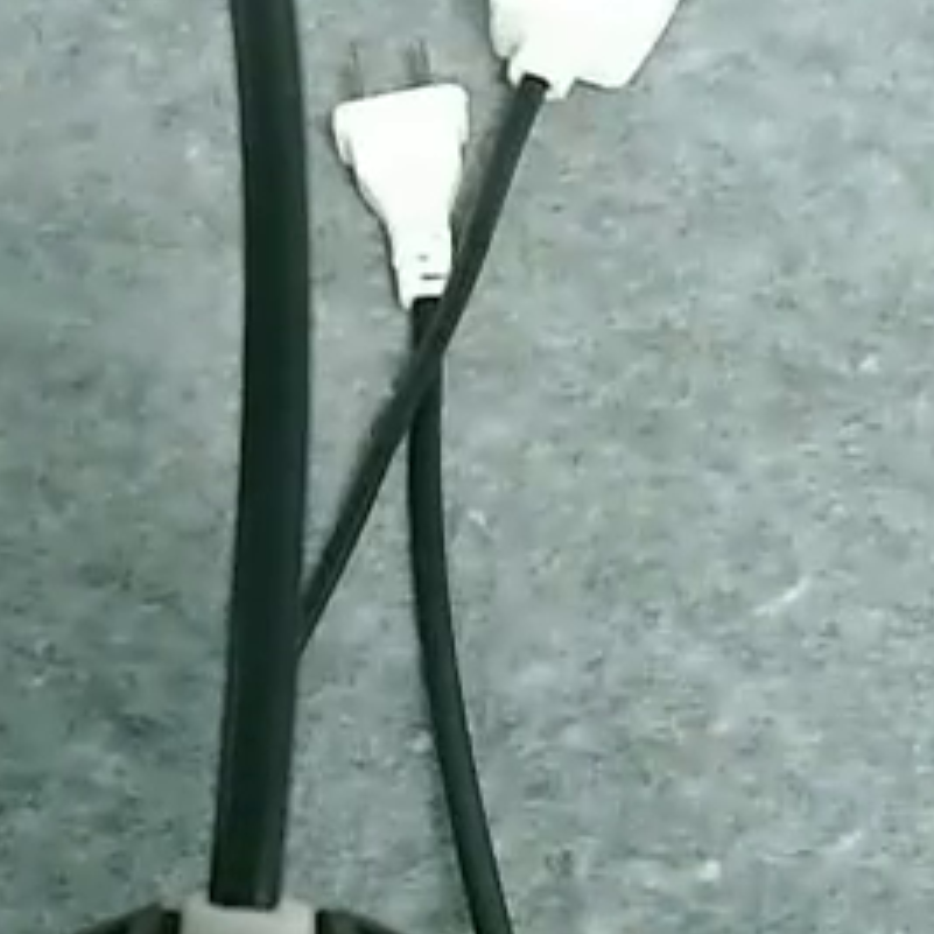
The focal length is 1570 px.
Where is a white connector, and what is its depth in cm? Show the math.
Pixel: (404, 138)
Edges: (393, 94), (451, 266)
Size in the image = √((451 − 393)² + (266 − 94)²) = 182 px
Actual size ≈ 3.3 cm
Depth = focal length × actual size / size in the image = 1570 × 3.3 / 182 = 28.5 cm
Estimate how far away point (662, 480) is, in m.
0.257
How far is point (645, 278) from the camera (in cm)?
27.3
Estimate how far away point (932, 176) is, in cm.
27.3
